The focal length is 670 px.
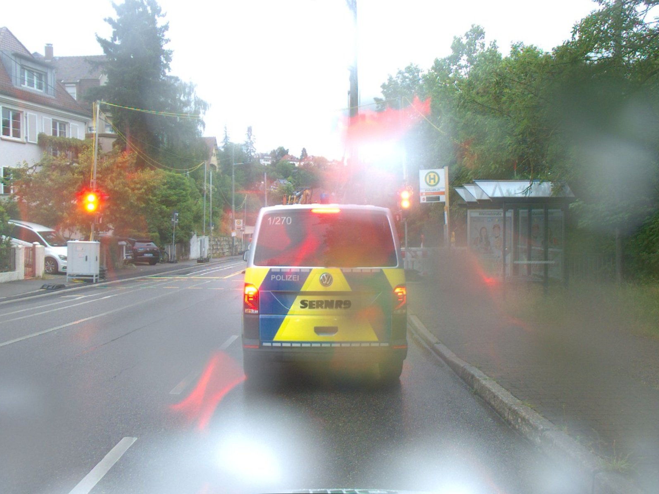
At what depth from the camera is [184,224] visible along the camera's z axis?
43296 mm

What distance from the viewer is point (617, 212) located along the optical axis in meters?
18.7

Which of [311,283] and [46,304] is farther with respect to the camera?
[46,304]

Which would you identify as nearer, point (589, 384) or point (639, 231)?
point (589, 384)

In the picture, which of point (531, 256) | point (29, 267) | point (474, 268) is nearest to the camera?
point (531, 256)

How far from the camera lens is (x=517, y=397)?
620 centimetres

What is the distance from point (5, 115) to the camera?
37.6 meters

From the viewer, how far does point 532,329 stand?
11.3 m

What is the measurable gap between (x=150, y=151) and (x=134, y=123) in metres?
4.91

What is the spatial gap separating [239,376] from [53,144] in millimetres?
34061

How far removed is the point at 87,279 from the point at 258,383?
17616 millimetres

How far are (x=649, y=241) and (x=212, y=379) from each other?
47.4 ft

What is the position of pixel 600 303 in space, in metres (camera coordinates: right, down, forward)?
(5.00, 0.99, 12.44)

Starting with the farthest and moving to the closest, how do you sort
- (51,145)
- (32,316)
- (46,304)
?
(51,145)
(46,304)
(32,316)

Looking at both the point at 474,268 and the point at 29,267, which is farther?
the point at 29,267

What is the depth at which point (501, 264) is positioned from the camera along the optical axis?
19.2m

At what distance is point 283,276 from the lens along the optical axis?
702 centimetres

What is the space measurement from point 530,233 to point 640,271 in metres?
4.40

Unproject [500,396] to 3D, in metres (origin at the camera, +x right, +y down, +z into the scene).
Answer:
(1.66, 1.38, 6.51)

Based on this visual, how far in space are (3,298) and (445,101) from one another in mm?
22747

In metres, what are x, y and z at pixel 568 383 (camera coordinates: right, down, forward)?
(2.42, 1.31, 6.82)

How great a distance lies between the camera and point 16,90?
3533 cm

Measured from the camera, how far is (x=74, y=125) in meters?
40.0
